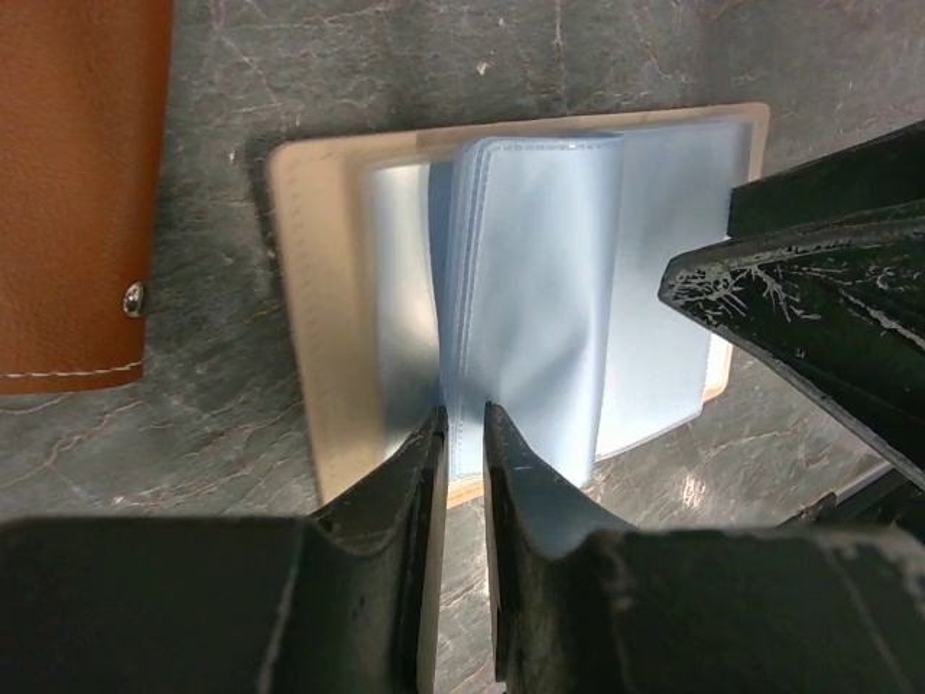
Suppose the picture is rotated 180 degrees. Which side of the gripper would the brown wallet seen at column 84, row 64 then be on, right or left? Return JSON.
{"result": "right"}

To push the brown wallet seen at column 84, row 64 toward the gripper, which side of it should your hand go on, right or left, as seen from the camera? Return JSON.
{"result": "left"}

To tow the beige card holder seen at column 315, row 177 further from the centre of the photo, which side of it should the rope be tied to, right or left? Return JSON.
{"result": "left"}

